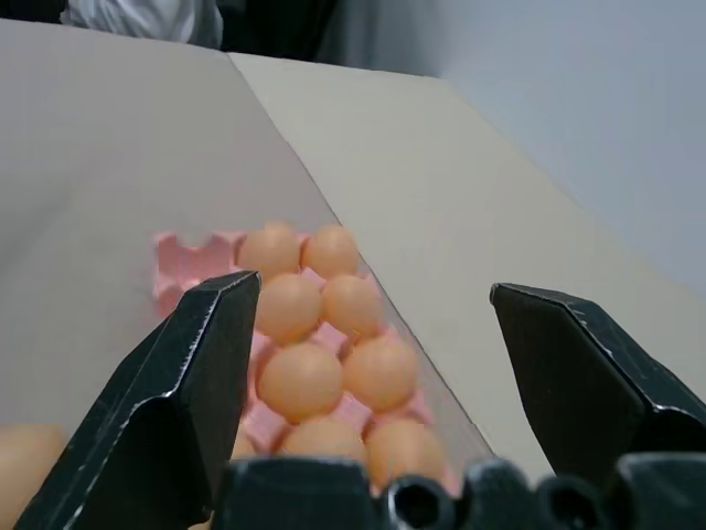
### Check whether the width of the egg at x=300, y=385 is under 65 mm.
Yes.

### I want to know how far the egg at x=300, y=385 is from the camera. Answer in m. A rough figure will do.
0.21 m.

